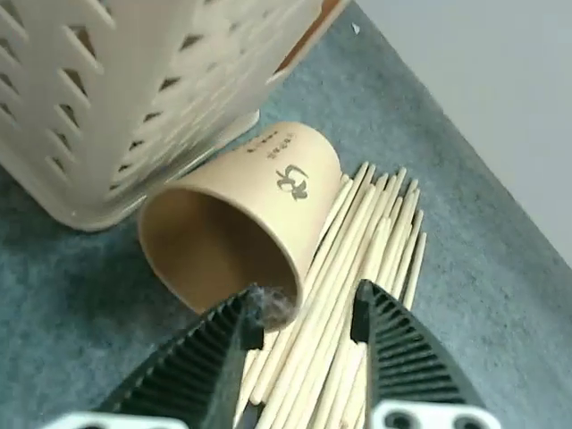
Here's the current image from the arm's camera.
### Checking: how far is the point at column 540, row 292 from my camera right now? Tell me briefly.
42.9 cm from the camera.

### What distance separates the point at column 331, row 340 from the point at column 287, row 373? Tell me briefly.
About 3.7 cm.

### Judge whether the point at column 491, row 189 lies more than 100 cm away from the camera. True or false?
false

